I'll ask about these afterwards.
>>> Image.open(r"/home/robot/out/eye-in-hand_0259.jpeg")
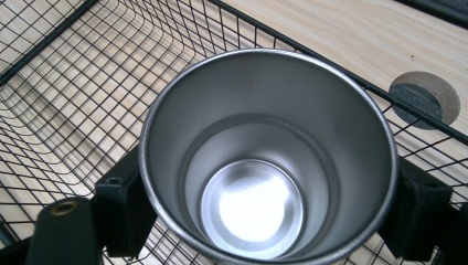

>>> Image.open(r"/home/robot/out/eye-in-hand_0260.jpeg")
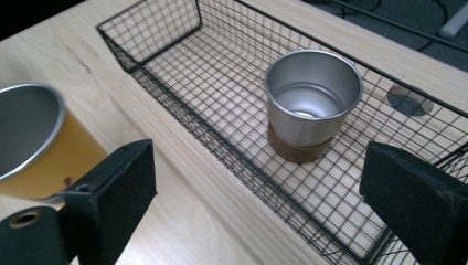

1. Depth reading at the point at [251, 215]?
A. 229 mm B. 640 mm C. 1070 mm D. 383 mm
A
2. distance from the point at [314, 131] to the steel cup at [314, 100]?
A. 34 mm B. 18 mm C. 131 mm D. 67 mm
D
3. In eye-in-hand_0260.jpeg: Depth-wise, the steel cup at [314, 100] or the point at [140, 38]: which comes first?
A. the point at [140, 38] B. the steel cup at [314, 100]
B
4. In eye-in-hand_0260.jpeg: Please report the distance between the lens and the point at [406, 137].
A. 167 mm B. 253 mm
B
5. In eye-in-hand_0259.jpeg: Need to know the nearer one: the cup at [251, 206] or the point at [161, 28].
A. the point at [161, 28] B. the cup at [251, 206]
B
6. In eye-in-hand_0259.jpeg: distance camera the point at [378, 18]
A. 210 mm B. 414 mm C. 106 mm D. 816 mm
A
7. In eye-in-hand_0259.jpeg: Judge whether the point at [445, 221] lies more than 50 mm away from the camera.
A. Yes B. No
A
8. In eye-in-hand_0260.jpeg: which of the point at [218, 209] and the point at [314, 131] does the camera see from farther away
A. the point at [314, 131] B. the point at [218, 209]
B
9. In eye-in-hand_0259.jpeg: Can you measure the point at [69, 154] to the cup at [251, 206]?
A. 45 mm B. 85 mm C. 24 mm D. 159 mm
D
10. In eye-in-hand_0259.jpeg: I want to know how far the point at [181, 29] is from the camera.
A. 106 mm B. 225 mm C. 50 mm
B
